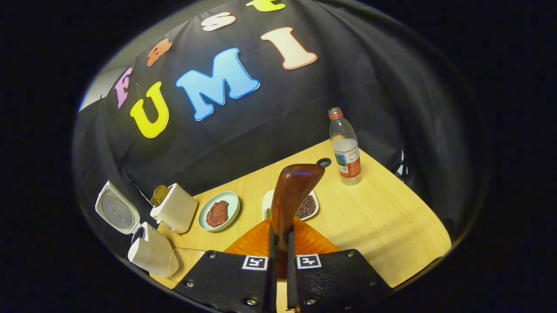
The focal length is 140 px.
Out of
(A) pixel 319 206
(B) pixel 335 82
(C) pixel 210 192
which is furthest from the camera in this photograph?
(C) pixel 210 192

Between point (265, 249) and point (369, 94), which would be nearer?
point (265, 249)

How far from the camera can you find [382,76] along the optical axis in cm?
35.0

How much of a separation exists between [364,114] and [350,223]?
0.53 meters

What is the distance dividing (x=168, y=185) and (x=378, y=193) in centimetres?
107.3

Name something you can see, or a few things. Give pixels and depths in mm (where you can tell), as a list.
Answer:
- white chopstick holder [176,208]: 436 mm
- wooden table [384,217]: 205 mm
- pale plate [217,211]: 438 mm
- cooker [149,252]
- brown wooden spoon [292,191]: 92 mm
- water bottle [345,147]

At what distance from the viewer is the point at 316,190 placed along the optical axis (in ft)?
1.25

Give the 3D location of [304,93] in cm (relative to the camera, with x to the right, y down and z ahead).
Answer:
(11.1, -30.9, 55.1)

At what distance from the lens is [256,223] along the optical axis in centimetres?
35.6

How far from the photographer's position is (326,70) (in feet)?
1.62

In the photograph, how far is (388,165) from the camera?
1.887ft

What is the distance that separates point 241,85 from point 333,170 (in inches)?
20.81

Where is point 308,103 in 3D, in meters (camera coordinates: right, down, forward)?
(0.132, -0.268, 0.572)

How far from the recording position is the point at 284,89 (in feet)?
1.77

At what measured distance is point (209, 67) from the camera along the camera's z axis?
0.46 metres

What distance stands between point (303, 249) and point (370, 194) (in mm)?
286

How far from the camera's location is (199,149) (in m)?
0.64

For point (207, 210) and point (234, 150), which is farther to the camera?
point (234, 150)
